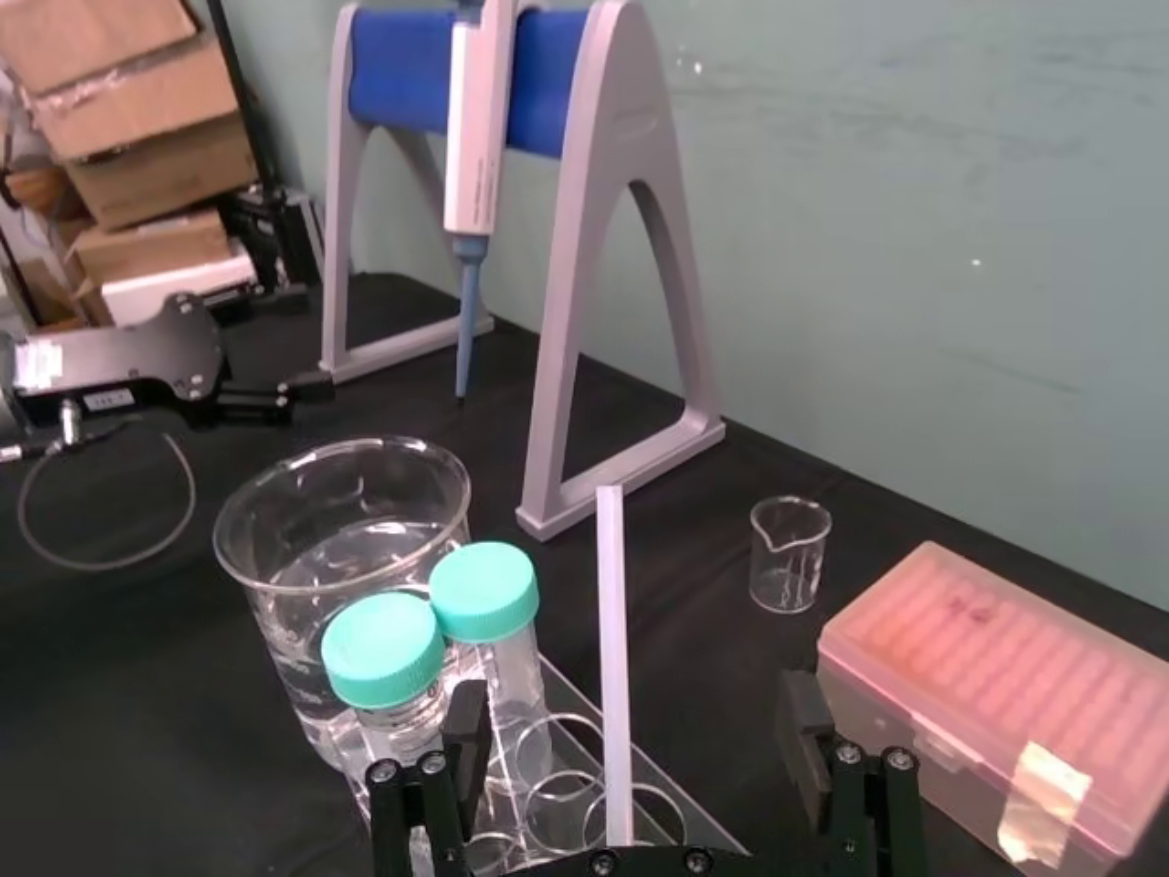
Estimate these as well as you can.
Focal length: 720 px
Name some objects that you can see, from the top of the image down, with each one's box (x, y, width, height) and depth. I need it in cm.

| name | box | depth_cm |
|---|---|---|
| gray blue pipette stand | [321, 0, 404, 541] | 34.5 |
| white blue pipette | [444, 0, 86, 400] | 35.7 |
| brown cardboard box | [33, 37, 204, 124] | 148.2 |
| brown cardboard box | [66, 113, 190, 117] | 155.0 |
| brown cardboard box | [75, 210, 157, 75] | 153.6 |
| small glass beaker | [214, 437, 257, 332] | 31.2 |
| small glass beaker | [749, 497, 84, 117] | 37.4 |
| pink pipette tip box | [818, 543, 351, 334] | 25.4 |
| white plastic strip | [997, 742, 95, 128] | 23.6 |

